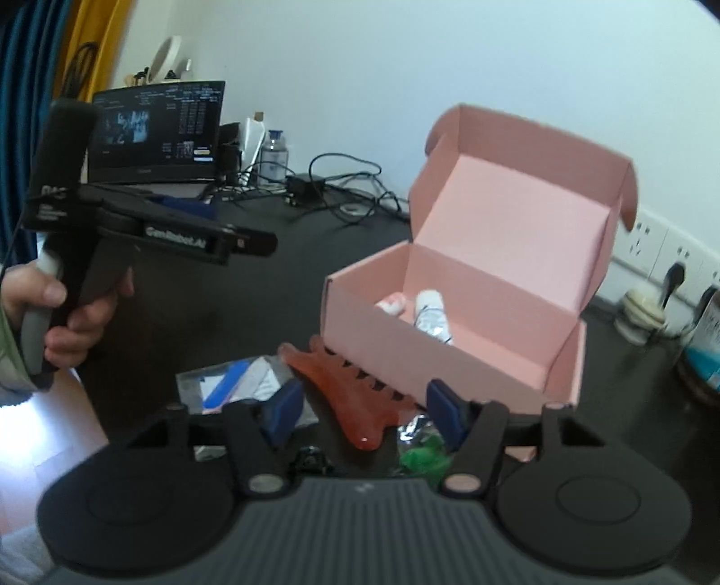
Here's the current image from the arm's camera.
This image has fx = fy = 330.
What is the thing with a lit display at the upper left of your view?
A laptop
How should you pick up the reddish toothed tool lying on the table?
Grip it gently across its smooth body, avoiding the teeth, so that it doesn't slip or break.
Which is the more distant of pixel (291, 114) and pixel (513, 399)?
It would be pixel (291, 114).
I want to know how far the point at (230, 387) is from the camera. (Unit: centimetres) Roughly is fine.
That's 19 cm.
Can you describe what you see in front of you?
A dark table holds an open pink box with a few small items in it, a reddish comb-like tool and some small packets in front, and a screen and cables behind, while a hand at the left holds a black device.
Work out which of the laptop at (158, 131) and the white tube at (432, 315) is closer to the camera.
the white tube
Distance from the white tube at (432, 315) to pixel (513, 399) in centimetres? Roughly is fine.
12 cm
